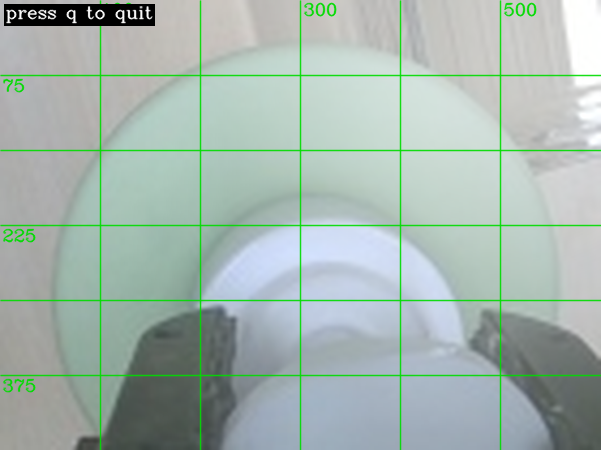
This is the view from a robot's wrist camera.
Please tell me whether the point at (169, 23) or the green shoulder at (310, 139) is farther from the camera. The point at (169, 23).
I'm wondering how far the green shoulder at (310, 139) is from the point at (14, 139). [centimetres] 17.4cm.
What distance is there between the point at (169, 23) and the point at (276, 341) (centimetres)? 20.9cm.
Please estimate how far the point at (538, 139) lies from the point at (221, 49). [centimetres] 10.7cm.
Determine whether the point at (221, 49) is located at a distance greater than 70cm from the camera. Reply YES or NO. NO.
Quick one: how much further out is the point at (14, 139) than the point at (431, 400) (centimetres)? 22.9cm.
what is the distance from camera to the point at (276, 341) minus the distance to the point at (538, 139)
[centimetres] -17.2cm.
